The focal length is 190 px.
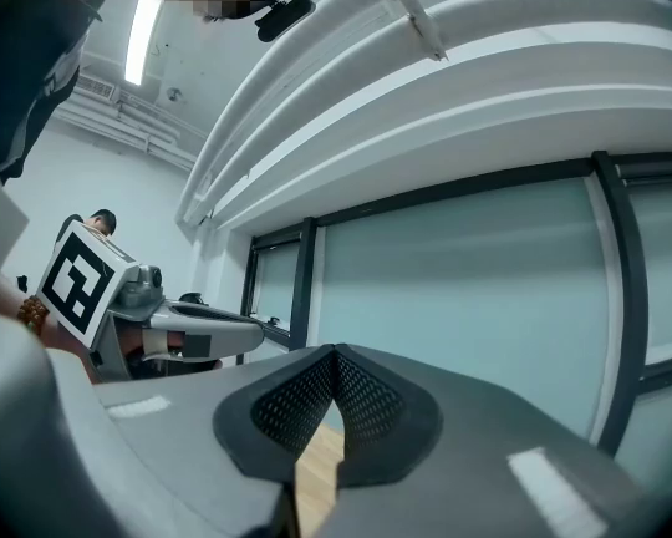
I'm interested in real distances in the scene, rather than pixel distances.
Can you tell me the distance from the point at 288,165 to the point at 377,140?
1.911ft

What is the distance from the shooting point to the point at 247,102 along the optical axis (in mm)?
567

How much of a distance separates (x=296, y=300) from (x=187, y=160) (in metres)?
2.265

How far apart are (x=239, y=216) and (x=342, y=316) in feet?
4.320

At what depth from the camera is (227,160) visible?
2.061 meters

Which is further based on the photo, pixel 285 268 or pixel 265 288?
pixel 265 288

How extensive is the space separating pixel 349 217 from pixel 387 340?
2.381 feet

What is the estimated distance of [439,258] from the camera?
77.3cm

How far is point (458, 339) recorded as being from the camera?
667 millimetres

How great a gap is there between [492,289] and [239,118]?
130.7 centimetres

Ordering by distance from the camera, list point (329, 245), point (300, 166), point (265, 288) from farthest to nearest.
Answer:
point (265, 288) > point (329, 245) > point (300, 166)

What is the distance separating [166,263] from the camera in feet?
6.049

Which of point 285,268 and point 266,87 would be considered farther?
point 285,268

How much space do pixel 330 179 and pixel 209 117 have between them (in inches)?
85.06

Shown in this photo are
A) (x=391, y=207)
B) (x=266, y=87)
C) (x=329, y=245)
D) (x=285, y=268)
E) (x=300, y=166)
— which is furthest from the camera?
(x=285, y=268)

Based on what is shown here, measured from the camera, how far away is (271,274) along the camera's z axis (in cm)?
164.3

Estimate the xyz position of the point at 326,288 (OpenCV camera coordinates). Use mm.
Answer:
(-60, 124, 1196)

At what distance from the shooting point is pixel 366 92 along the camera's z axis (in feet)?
1.850

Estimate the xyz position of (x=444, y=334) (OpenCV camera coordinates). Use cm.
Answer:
(45.4, 28.1, 70.8)

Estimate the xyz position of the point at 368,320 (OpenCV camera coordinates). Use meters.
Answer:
(0.171, 0.271, 0.961)

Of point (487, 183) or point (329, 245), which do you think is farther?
point (329, 245)

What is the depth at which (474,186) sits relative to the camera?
661 millimetres

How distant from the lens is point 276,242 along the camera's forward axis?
1.548 meters
